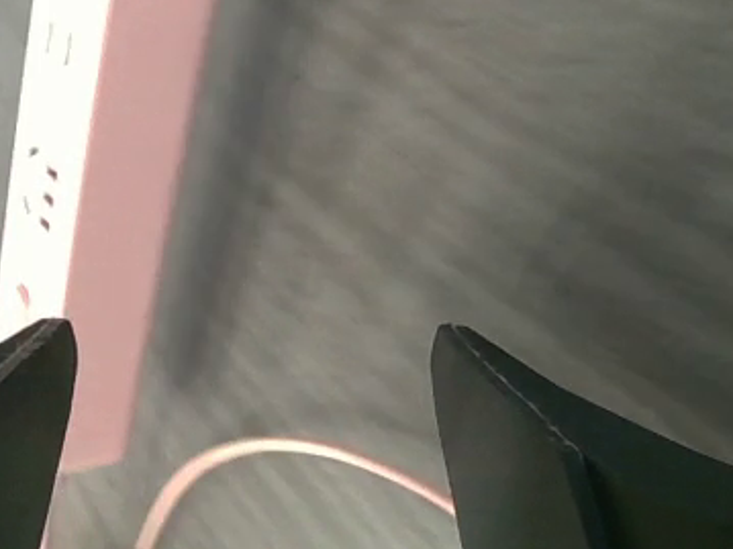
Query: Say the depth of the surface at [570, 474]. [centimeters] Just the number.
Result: 8.7
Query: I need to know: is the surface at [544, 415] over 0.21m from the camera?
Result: no
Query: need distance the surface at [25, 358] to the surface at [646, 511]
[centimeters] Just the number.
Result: 8.7
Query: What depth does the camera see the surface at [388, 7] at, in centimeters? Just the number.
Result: 17.9
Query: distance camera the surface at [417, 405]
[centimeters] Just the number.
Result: 17.8
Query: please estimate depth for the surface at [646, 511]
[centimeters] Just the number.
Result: 7.1
